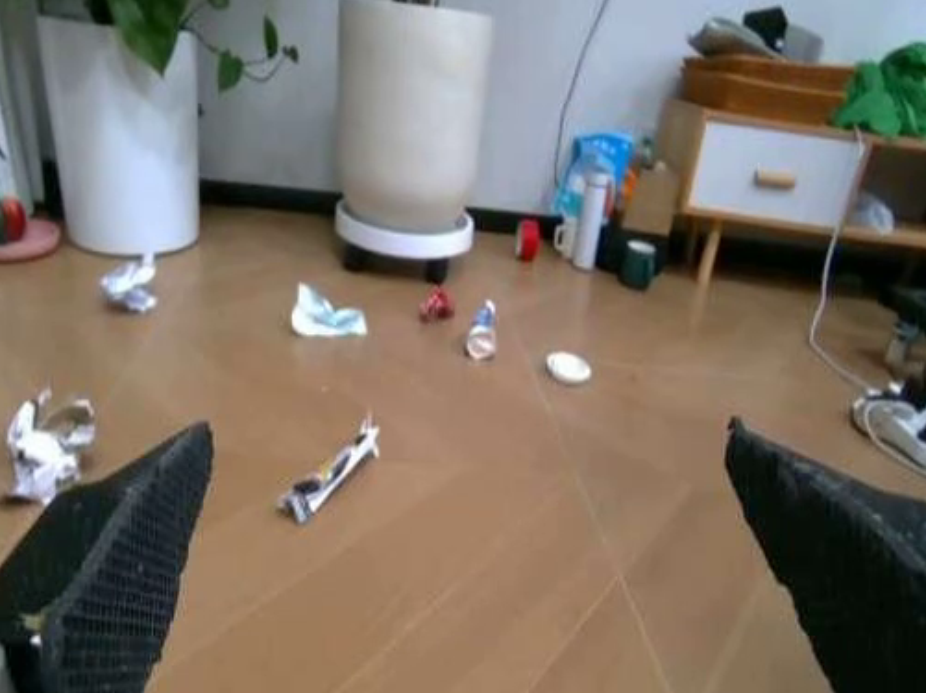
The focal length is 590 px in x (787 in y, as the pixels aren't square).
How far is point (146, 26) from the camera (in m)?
1.32
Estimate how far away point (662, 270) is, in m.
1.94
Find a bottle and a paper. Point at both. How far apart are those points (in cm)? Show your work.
Bottle: pixel (597, 183), depth ≈ 176.7 cm
Paper: pixel (313, 316), depth ≈ 129.8 cm
Offset across the image ≈ 86.2 cm
Depth offset = 176.7 - 129.8 = 46.9 cm
Distance = √(offset across the image² + depth offset²) = √(86.2² + 46.9²) = 98.1 cm
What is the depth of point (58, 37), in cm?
136.8
